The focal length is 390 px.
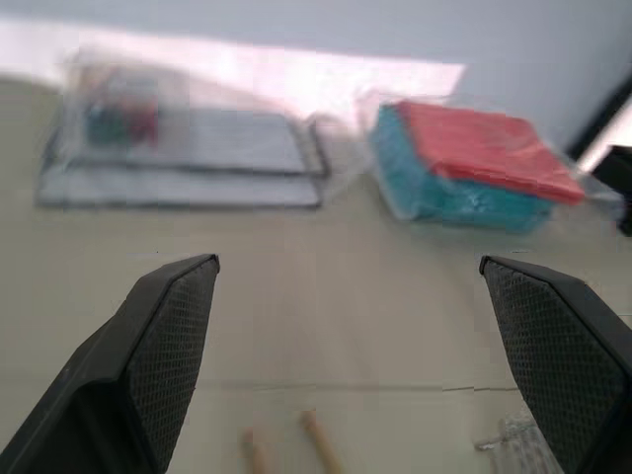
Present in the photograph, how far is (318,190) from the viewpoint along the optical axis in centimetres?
47.0

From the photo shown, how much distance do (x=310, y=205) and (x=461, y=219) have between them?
0.600ft

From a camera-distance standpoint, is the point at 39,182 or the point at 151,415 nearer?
the point at 151,415

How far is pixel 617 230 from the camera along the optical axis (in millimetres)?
565

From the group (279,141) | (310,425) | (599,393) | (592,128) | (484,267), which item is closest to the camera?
(599,393)

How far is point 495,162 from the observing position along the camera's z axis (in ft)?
1.48

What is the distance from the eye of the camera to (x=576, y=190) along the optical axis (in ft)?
1.53

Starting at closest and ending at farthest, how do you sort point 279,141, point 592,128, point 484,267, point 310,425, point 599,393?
point 599,393
point 484,267
point 310,425
point 279,141
point 592,128

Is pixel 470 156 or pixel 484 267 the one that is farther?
pixel 470 156

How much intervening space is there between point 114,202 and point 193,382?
0.36m

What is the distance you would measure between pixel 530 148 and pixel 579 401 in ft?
1.71

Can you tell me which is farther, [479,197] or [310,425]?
[479,197]

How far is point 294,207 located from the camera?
44.4cm

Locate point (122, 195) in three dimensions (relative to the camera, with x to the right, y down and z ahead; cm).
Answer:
(-19.5, -4.6, 39.2)

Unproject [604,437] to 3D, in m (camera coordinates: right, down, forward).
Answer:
(0.045, 0.031, 0.061)

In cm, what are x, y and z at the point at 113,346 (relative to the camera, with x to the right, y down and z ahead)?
(-3.2, 1.7, 6.1)

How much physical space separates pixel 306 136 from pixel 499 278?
46.5 cm

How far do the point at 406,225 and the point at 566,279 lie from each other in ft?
1.28

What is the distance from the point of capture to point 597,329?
0.06 m

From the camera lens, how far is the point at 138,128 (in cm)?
43.8

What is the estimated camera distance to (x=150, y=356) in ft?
0.21

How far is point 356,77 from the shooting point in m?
0.69
